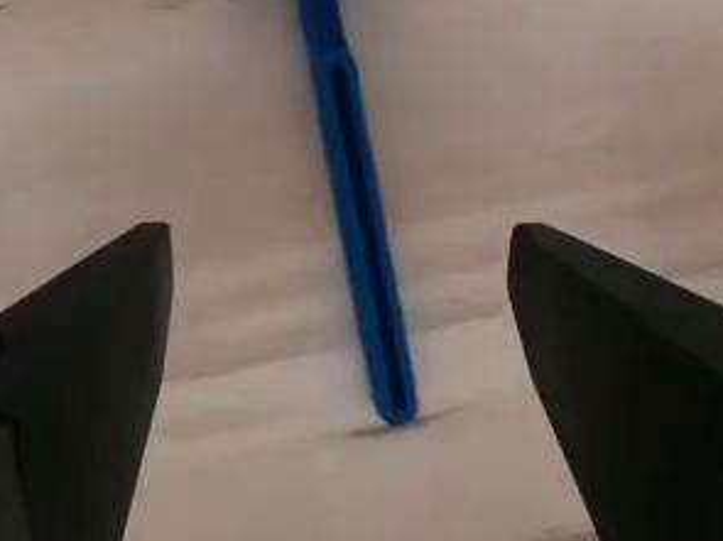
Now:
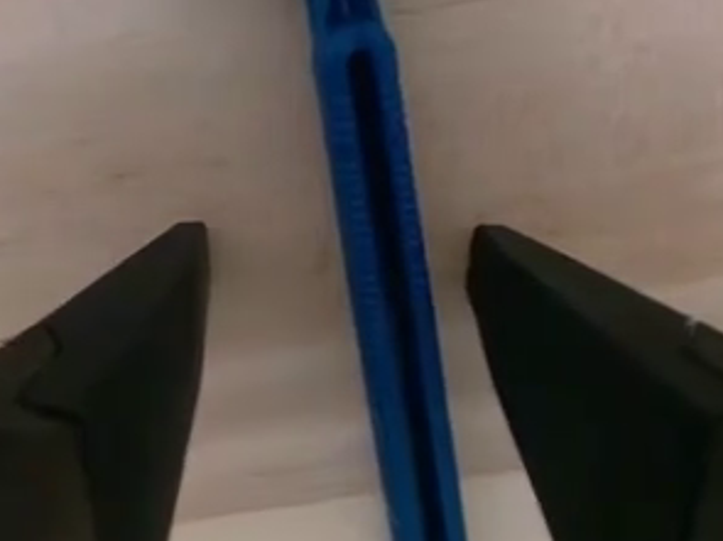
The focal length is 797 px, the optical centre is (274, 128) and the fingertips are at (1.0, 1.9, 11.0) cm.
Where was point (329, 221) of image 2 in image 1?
[321, 167]
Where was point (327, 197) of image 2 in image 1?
[320, 152]
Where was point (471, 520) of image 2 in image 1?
[417, 365]
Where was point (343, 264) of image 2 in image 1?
[329, 195]
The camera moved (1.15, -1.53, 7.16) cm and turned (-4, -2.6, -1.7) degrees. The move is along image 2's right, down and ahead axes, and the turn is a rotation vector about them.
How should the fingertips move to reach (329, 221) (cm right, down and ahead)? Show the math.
Match in image 1: (321, 167)
Lens distortion: small
With the camera's turn undone = (321, 167) rotated by (4, 2.6, 1.7) degrees = (357, 113)
Shift in y = 113 - 221 = -108 px
Pixels from centre = 113 - 128 = -15 px
Depth = (focal length * move down - pixels from centre * move ahead) / shift = (797 * (-1.53) - (-15) * 7.16) / (-108) = (-1219.41 - (-107.4)) / (-108) = -1112.01 / (-108) = 10.3 cm
Right of the camera = (x - centre x) * depth / focal length = (329 - 274) * 10.3 / 797 = 0.7 cm
Down from the camera = (y - centre y) * depth / focal length = (221 - 128) * 10.3 / 797 = 1.2 cm
From the fingertips = (right, down, depth) - fingertips = (0.7, 1.2, 10.3) - (1.0, 1.9, 11.0) = (-0.3, -0.7, -0.7) cm
Would closing now pinch that exact spot? yes
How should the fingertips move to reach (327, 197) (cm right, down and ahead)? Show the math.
Match in image 1: (320, 152)
Lens distortion: small
With the camera's turn undone = (320, 152) rotated by (4, 2.6, 1.7) degrees = (357, 98)
Shift in y = 98 - 197 = -99 px
Pixels from centre = 98 - 128 = -30 px
Depth = (focal length * move down - pixels from centre * move ahead) / shift = (797 * (-1.53) - (-30) * 7.16) / (-99) = (-1219.41 - (-214.8)) / (-99) = -1004.61 / (-99) = 10.1 cm
Right of the camera = (x - centre x) * depth / focal length = (327 - 274) * 10.1 / 797 = 0.7 cm
Down from the camera = (y - centre y) * depth / focal length = (197 - 128) * 10.1 / 797 = 0.9 cm
From the fingertips = (right, down, depth) - fingertips = (0.7, 0.9, 10.1) - (1.0, 1.9, 11.0) = (-0.3, -1.0, -0.9) cm
Would closing now pinch that exact spot? maybe
